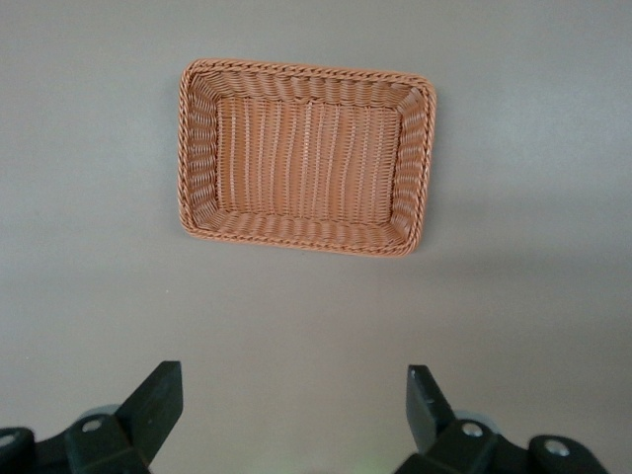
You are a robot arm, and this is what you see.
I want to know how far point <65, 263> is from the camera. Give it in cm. 63.4
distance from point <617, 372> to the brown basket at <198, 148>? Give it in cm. 74.5
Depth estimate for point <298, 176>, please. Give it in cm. 58.3
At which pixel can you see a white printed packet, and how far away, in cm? Not in this picture
